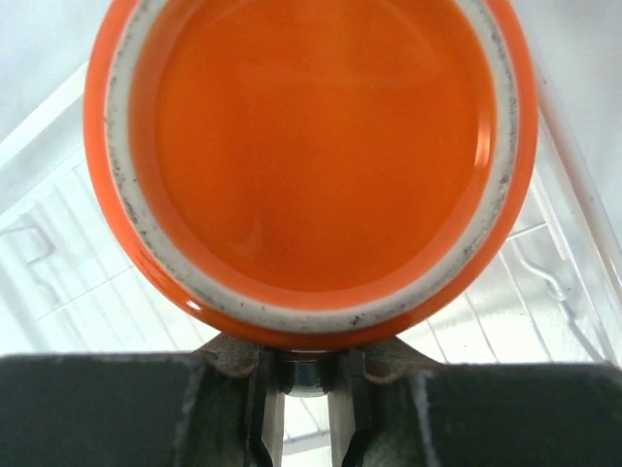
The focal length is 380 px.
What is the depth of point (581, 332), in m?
0.246
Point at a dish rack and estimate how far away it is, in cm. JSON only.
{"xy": [545, 304], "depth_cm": 24.8}
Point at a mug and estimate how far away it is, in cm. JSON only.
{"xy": [312, 165], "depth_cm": 8.0}
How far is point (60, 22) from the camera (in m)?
0.300
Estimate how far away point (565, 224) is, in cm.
23.3
